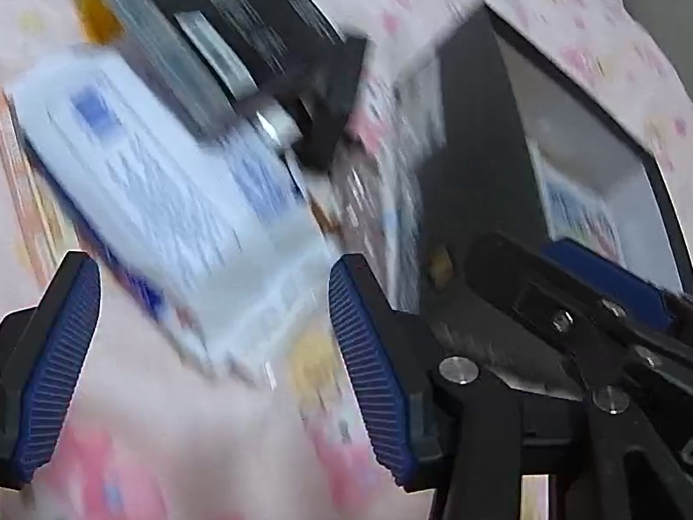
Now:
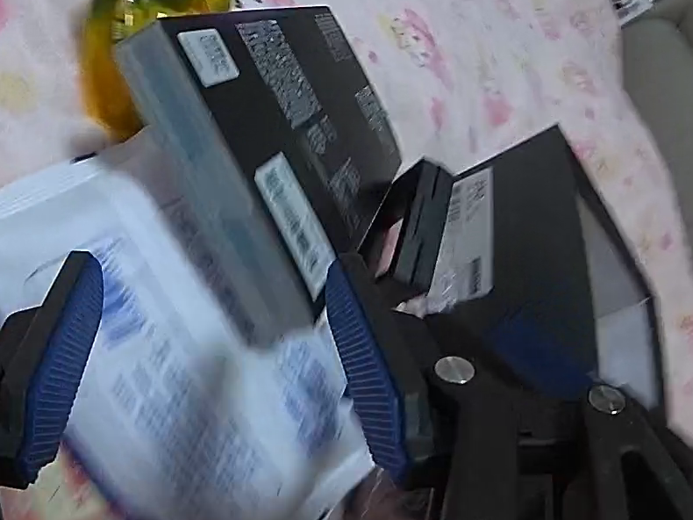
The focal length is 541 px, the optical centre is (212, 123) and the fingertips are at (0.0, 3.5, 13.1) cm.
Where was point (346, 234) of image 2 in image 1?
[267, 73]
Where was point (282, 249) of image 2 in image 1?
[210, 71]
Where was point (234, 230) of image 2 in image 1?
[175, 64]
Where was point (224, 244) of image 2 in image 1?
[173, 77]
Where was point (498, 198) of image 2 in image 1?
[445, 77]
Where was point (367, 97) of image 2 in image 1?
[299, 1]
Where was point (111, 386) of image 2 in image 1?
[103, 166]
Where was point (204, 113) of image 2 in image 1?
out of view
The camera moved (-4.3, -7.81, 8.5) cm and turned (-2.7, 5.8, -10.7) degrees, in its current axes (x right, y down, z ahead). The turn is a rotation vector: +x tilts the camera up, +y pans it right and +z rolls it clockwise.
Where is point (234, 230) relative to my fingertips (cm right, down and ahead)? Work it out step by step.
Same point in image 1: (175, 64)
Lens distortion: small
Without the rotation = (175, 64) rotated by (2.7, -5.8, 10.7) degrees = (134, 26)
Disparity in y = 26 − 230 = -204 px
Pixels from centre = 26 − 123 = -97 px
Depth = (focal length × move down − pixels from centre × move ahead) ÷ disparity = (541 × (-7.81) − (-97) × 8.5) ÷ (-204) = (-4225.21 − (-824.5)) ÷ (-204) = -3400.71 ÷ (-204) = 16.7 cm
Right of the camera = (x − centre x) × depth ÷ focal length = (234 − 212) × 16.7 ÷ 541 = 0.7 cm
Down from the camera = (y − centre y) × depth ÷ focal length = (230 − 123) × 16.7 ÷ 541 = 3.3 cm
From the fingertips = (right, down, depth) − fingertips = (0.7, 3.3, 16.7) − (0.0, 3.5, 13.1) = (0.7, -0.2, 3.6) cm
Would closing now pinch that exact spot? no
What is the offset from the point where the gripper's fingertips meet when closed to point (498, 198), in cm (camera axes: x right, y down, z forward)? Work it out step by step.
Same point in image 1: (445, 77)
Lens distortion: too large to triangulate
Estimated depth ≈ 31.3 cm
Right of the camera ≈ 18.6 cm
Down from the camera ≈ 4.9 cm
From the fingertips = (right, down, depth) − fingertips = (18.6, 4.9, 31.3) − (0.0, 3.5, 13.1) = (18.6, 1.4, 18.2) cm
Would closing now pinch that exact spot? no
